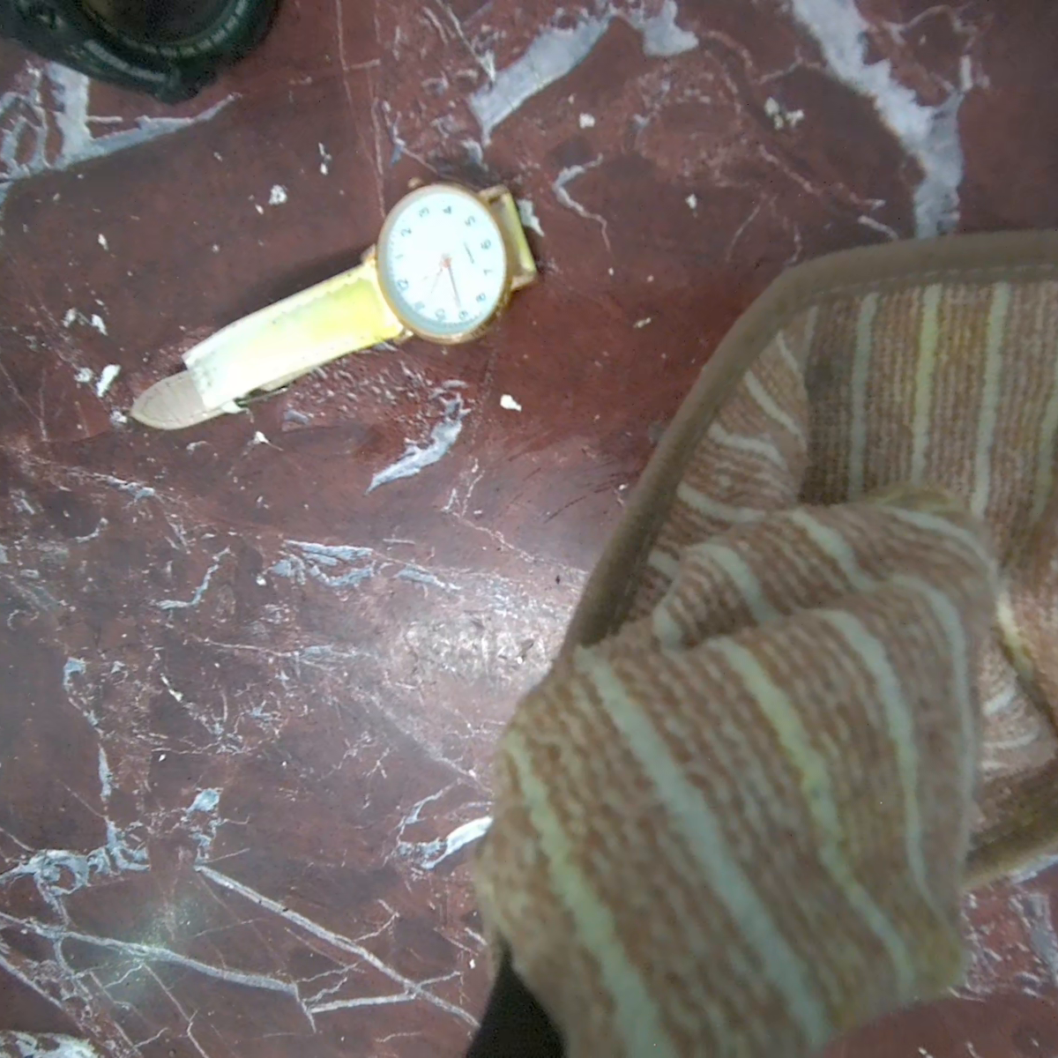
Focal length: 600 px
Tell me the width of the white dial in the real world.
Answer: 2.9 cm
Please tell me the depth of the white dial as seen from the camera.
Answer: 13.2 cm
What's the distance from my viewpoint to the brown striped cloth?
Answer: 13.7 cm
